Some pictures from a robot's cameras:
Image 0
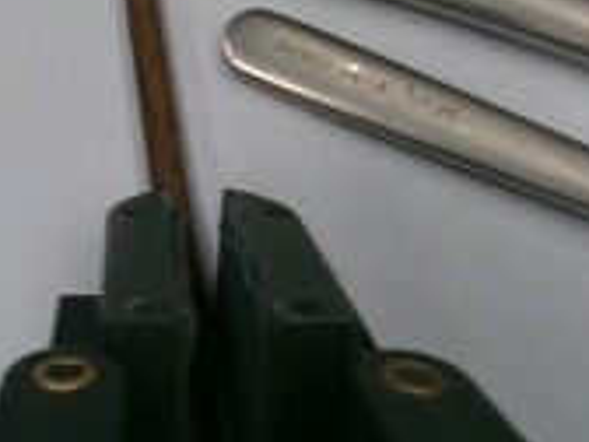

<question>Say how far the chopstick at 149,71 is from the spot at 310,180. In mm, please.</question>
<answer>30 millimetres</answer>
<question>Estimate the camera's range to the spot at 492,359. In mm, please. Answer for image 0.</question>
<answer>113 millimetres</answer>
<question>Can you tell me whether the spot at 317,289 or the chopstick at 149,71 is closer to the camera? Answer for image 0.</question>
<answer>the spot at 317,289</answer>
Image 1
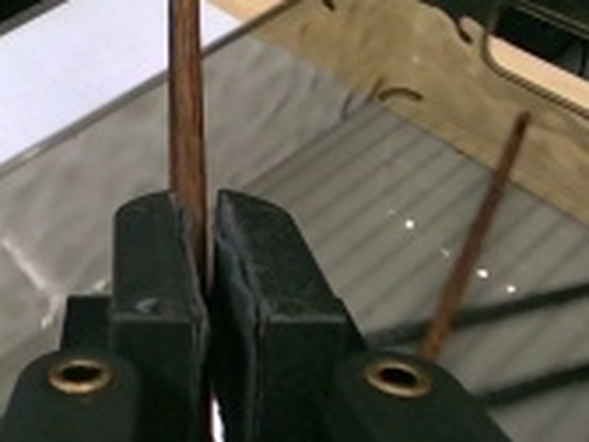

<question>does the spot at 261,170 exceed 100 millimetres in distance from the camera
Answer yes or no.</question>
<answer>yes</answer>
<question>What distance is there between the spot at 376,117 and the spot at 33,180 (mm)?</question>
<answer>162 millimetres</answer>
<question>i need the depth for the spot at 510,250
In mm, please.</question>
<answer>288 millimetres</answer>
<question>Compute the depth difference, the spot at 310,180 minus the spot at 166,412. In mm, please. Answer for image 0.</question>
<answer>47 millimetres</answer>
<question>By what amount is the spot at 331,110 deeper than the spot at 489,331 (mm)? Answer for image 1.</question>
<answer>55 millimetres</answer>
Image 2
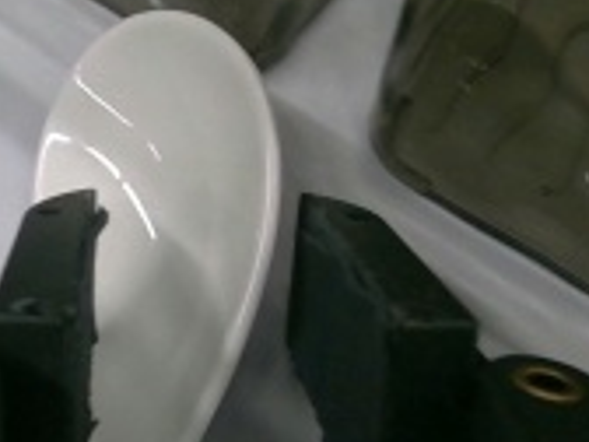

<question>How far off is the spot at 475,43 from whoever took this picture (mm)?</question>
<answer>95 millimetres</answer>
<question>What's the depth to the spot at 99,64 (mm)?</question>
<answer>100 millimetres</answer>
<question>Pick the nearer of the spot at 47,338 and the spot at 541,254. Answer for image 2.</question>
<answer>the spot at 47,338</answer>
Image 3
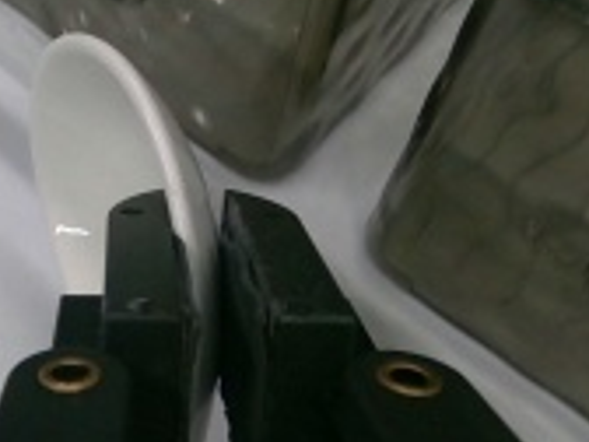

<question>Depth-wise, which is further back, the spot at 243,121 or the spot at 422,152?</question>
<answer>the spot at 243,121</answer>
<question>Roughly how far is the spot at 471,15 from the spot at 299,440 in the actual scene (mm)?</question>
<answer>61 millimetres</answer>
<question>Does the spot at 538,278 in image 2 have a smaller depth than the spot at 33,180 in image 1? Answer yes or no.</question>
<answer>yes</answer>
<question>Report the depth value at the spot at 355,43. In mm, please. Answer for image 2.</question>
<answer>136 millimetres</answer>
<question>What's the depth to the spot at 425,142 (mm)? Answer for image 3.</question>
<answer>125 millimetres</answer>
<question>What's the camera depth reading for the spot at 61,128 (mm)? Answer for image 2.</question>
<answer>104 millimetres</answer>
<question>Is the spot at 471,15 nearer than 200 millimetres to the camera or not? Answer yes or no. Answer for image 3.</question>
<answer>yes</answer>
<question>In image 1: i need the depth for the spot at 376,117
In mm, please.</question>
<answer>331 millimetres</answer>
